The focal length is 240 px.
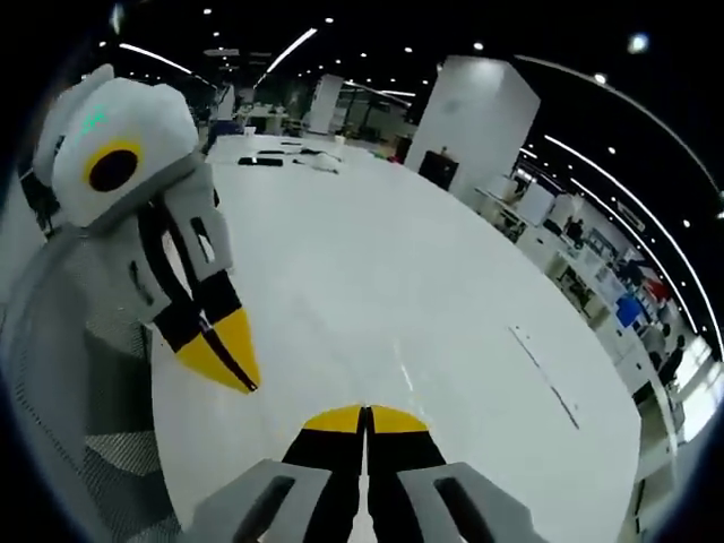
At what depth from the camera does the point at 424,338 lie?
12.95 inches

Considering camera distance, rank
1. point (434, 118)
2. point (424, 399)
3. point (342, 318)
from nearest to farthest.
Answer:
point (424, 399), point (342, 318), point (434, 118)

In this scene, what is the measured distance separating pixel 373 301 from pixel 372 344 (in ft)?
0.255

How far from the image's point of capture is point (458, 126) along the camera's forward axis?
199.8 cm

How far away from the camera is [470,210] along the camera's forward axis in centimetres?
105.8

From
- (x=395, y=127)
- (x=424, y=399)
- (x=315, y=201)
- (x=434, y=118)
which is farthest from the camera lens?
(x=395, y=127)

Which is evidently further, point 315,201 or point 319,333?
point 315,201

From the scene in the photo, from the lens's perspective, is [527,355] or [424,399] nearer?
[424,399]

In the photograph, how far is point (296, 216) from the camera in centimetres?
47.5

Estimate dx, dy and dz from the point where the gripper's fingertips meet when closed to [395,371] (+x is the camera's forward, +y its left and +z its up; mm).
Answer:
(146, -28, -44)

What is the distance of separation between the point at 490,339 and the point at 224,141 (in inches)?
52.19

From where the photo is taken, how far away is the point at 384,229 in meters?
0.551

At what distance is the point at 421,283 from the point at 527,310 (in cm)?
32.9

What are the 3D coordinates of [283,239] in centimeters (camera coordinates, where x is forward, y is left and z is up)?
(40.0, 14.0, 8.8)

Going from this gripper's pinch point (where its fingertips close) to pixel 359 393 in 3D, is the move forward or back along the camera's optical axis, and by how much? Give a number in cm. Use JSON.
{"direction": "forward", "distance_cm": 11.2}

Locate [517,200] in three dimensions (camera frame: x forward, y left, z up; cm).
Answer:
(184.6, -149.8, 85.7)

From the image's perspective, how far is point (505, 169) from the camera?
2070mm

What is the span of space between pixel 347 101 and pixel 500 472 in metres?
6.005

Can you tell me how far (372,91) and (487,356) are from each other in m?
5.815

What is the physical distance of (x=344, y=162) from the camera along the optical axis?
0.982m

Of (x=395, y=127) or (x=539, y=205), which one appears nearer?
(x=539, y=205)

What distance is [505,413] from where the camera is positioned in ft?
0.863

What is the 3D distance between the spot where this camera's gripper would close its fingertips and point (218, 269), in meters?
0.110

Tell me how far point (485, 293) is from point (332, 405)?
421 mm

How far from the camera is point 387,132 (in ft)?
14.758

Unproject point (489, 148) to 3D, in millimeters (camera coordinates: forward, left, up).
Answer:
(1979, -1360, 1511)

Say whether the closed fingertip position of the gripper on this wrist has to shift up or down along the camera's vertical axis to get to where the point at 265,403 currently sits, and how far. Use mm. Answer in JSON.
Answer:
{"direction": "down", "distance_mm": 55}
